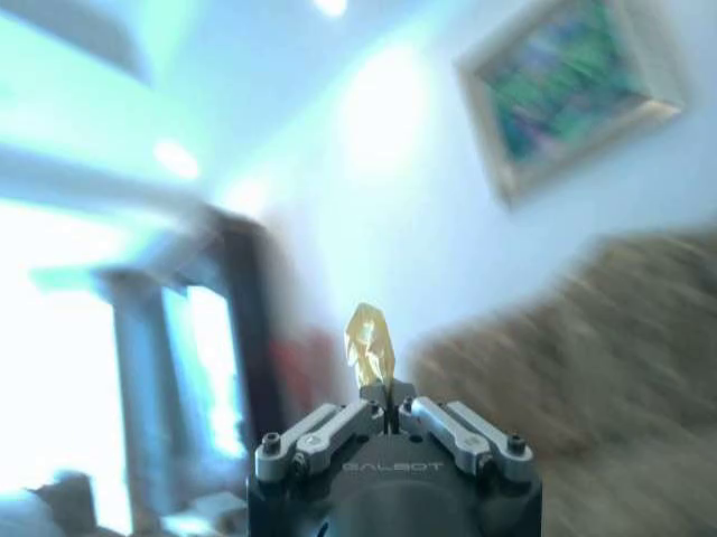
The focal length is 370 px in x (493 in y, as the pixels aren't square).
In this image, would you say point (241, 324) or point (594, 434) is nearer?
point (594, 434)

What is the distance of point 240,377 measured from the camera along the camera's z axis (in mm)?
2446

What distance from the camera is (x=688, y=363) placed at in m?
1.245

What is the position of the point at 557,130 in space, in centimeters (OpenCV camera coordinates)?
(97.8, -54.7, 180.4)

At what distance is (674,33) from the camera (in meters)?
1.568

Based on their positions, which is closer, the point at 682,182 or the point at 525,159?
the point at 682,182

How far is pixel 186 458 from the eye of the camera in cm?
272.8

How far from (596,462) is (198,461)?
2500 mm

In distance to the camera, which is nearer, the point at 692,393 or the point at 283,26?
the point at 692,393

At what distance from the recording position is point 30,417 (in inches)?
111.33

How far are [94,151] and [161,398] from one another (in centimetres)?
150.8

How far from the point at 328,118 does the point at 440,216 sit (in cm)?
104.8

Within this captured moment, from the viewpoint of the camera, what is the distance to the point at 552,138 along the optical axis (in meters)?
1.817

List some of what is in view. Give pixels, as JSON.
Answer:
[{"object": "wrapper", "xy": [369, 345]}]

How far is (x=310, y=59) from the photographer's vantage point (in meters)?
2.335

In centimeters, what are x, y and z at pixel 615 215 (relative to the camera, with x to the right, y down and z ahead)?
(117.7, -21.2, 167.1)

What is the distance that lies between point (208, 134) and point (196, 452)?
1741mm

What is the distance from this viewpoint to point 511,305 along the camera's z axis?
1895 mm
